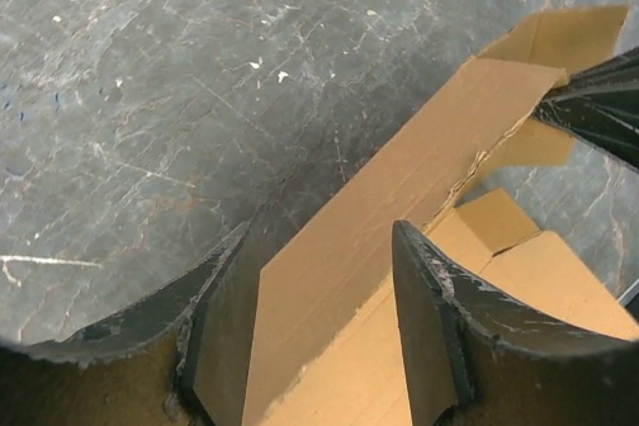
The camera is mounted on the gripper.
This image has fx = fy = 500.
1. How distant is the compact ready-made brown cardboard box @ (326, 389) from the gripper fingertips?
28.5 centimetres
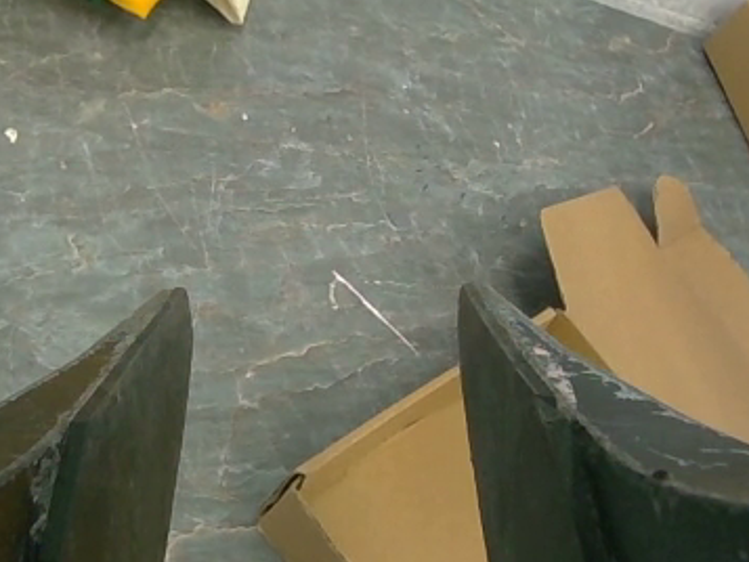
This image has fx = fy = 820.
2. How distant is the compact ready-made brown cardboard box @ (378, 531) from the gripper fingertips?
29.1 centimetres
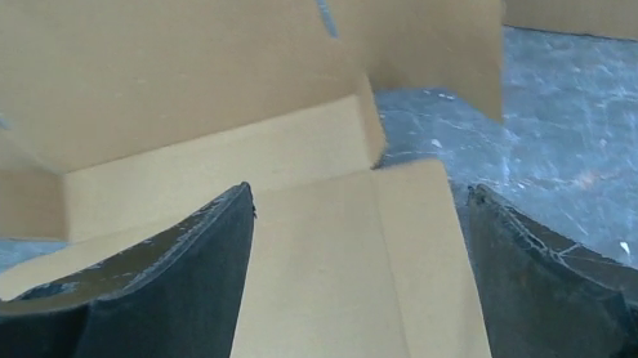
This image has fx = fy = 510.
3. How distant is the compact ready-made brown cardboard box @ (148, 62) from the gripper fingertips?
24.7 centimetres
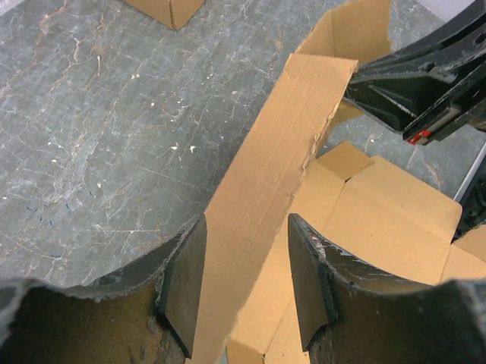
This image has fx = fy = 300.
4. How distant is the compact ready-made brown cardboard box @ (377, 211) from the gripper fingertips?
33.2 centimetres
